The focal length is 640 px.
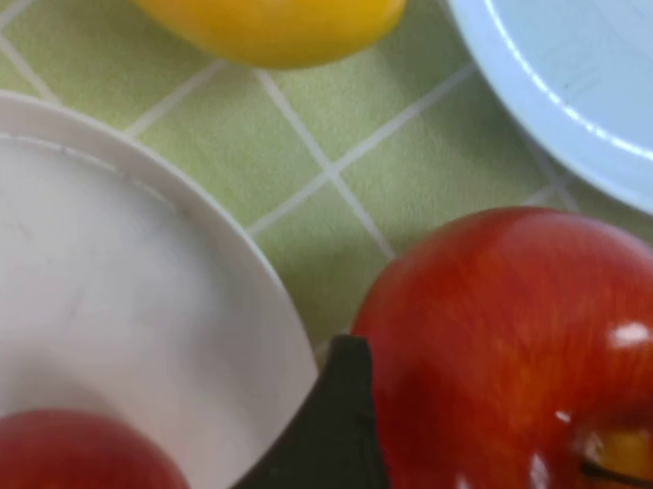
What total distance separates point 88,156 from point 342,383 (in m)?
0.110

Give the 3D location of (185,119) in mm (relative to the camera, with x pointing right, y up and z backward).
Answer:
(-40, 35, -179)

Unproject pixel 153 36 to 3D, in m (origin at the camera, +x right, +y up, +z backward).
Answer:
(-0.047, 0.056, -0.173)

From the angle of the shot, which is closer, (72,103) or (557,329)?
(557,329)

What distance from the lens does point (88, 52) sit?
173 millimetres

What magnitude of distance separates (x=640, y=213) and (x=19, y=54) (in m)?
0.178

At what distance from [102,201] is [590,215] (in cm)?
13.7

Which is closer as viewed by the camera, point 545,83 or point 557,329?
point 557,329

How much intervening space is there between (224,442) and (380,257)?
0.235 ft

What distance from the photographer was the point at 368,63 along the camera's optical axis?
0.178 meters

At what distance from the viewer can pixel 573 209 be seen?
7.32 inches

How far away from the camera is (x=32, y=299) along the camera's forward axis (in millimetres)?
177

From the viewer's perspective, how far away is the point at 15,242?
173 millimetres

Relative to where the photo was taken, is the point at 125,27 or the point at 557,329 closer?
the point at 557,329

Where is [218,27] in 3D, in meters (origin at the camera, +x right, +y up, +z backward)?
(-0.023, 0.045, -0.134)

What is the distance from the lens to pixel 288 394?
0.596 feet

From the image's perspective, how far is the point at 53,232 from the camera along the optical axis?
0.173 metres

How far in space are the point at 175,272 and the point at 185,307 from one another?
0.034 ft

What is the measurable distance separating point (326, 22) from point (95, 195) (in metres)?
0.080

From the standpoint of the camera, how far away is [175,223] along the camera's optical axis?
0.173m

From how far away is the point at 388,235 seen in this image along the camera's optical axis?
0.618ft
